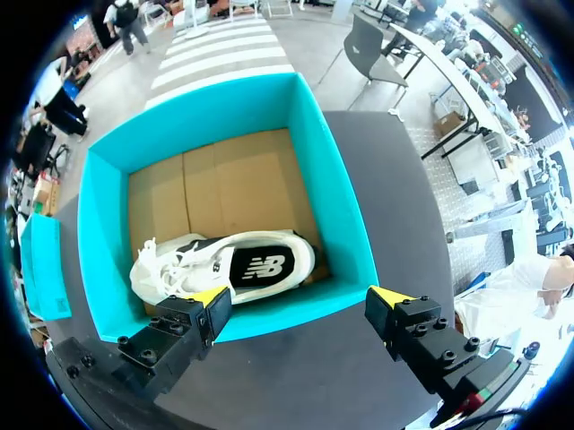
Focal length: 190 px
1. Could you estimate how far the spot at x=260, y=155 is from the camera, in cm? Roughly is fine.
32 cm.
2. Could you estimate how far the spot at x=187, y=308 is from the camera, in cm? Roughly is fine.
7 cm.
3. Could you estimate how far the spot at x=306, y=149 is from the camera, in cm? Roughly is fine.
27 cm.
